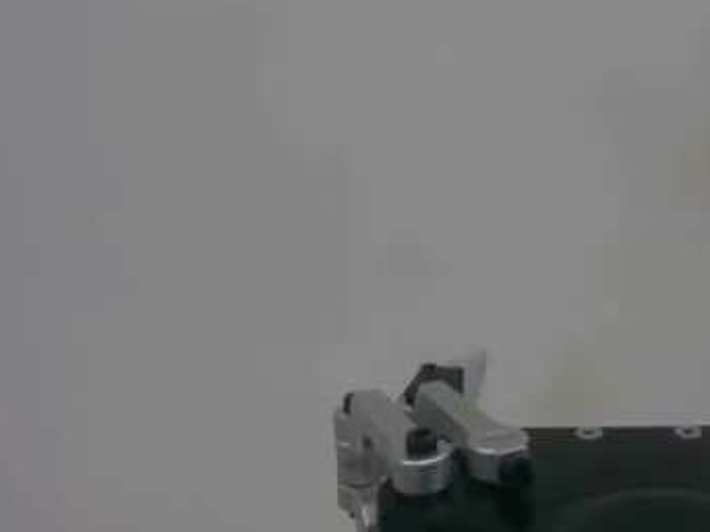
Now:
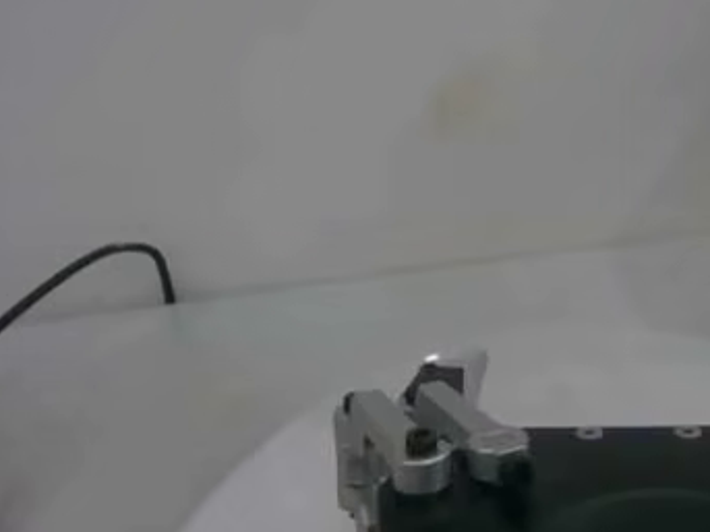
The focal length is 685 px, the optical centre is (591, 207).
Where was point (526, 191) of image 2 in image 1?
hidden
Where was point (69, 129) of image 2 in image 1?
[173, 456]
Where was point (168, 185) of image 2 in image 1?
[264, 512]
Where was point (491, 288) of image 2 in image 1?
out of view
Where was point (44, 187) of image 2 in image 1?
[144, 515]
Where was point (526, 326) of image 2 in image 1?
out of view
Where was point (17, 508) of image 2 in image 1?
out of view
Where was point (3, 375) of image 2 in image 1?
out of view
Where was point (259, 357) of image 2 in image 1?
out of view
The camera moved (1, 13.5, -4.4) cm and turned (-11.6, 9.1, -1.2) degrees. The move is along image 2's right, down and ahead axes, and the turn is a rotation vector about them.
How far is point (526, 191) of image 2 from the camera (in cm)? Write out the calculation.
Same point in image 1: hidden, so can't triangulate
Estimated depth ≈ 59.2 cm
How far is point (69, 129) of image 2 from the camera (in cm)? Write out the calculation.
Same point in image 1: (173, 456)
Lens distortion: too large to triangulate
Estimated depth ≈ 50.5 cm
